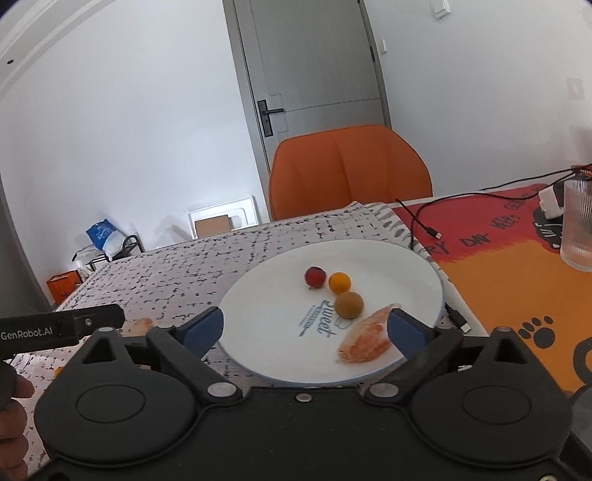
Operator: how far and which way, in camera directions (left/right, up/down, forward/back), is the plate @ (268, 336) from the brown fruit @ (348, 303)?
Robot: Left by 73 millimeters, down by 34 millimeters, forward by 6 millimeters
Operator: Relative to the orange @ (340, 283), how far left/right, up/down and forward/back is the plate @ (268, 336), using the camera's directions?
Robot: Left by 70 millimeters, down by 46 millimeters, back by 33 millimeters
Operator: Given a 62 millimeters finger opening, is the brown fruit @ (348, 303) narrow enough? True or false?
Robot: True
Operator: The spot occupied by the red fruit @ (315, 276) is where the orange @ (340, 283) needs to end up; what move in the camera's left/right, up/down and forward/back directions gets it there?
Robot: Left by 25 millimeters, up by 5 millimeters, forward by 19 millimeters
